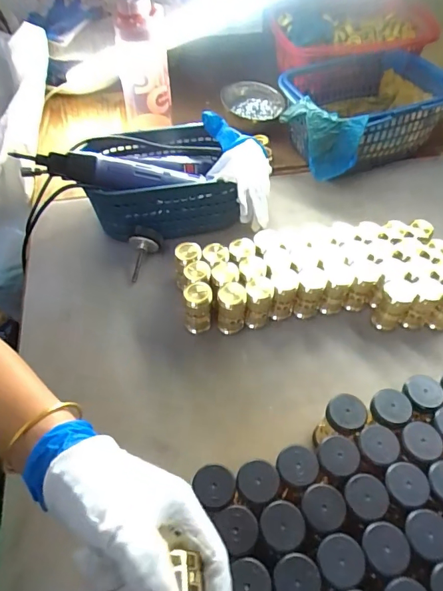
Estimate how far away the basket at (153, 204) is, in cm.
61.8
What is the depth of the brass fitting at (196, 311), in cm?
50.0
